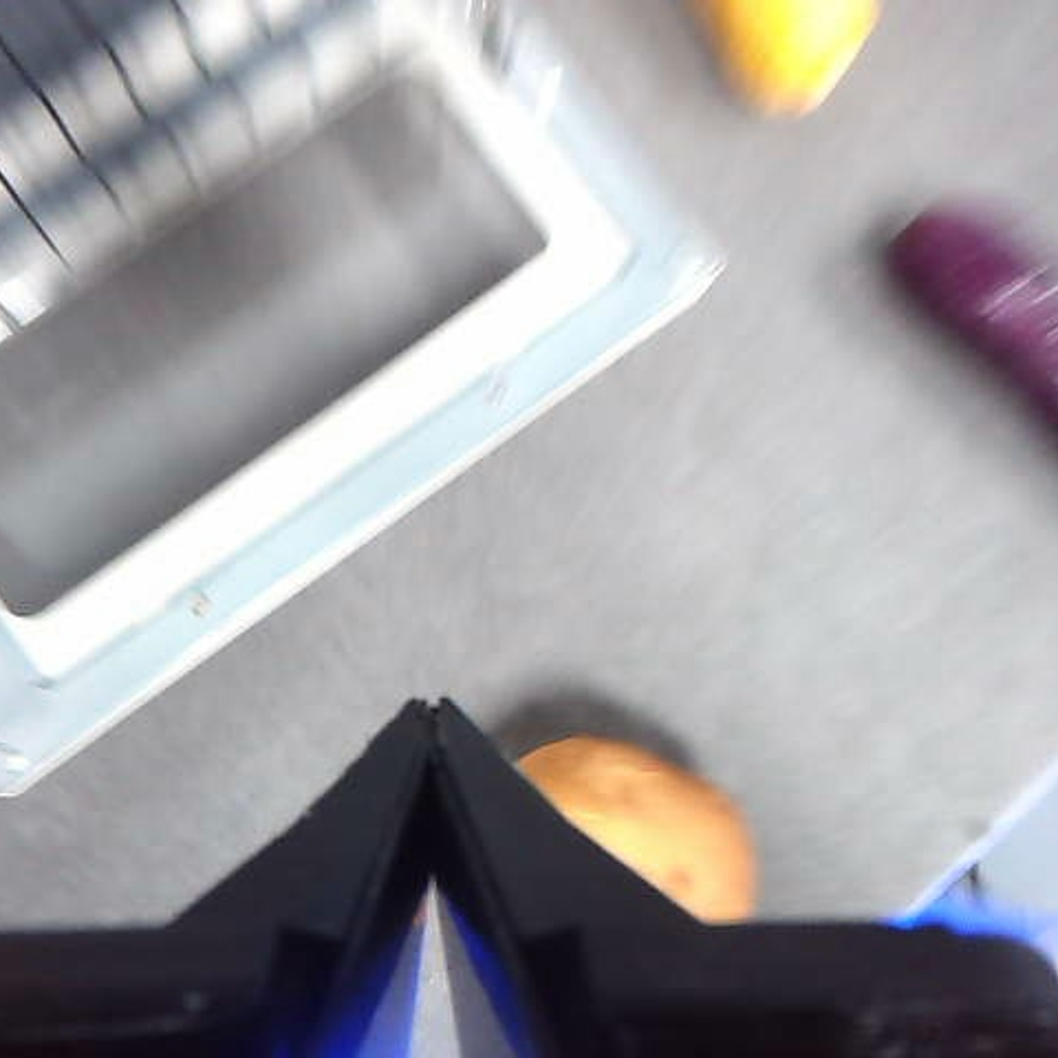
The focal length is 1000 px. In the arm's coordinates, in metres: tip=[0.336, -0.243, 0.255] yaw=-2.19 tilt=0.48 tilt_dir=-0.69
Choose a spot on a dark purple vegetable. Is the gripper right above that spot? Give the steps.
Dark purple vegetable: pixel (988, 285)
Where the gripper would land: (410, 694)
Gap right in the picture ≈ 0.205 m
Gap up in the picture ≈ 0.143 m
Picture right, in the arm's axes = (cos(yaw), sin(yaw)) = (cos(-2.19), sin(-2.19)) = (-0.580, -0.814)
Picture up, in the arm's axes = (-sin(yaw), cos(yaw)) = (0.814, -0.580)
Move = gap right · picture right + gap up · picture up = 0.205 · (-0.580, -0.814) + 0.143 · (0.814, -0.580) = (-0.002, -0.250) m
Goal = tip + move = (0.336, -0.243) + (-0.002, -0.250) = (0.334, -0.493) m
Distance to move = √((-0.002)² + (-0.250)²) = 0.250 m
Lined up (within 0.02 m)? 0.250 ≥ 0.02, so no
